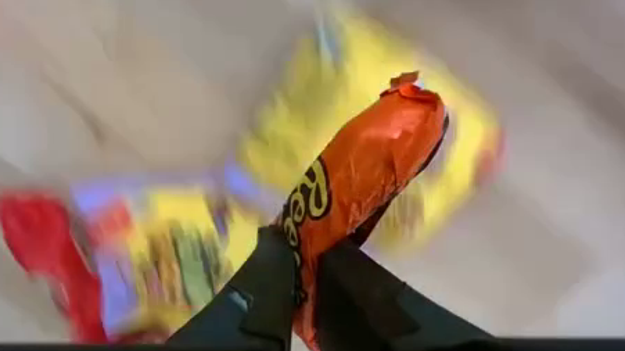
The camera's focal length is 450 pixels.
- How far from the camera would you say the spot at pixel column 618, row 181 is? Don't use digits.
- Seven inches.
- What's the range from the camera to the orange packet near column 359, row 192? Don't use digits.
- Three inches.
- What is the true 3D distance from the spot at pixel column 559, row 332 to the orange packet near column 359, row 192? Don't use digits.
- Six inches.
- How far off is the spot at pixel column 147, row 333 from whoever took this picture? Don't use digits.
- Eight inches.
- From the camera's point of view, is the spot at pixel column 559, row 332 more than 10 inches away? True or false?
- False.
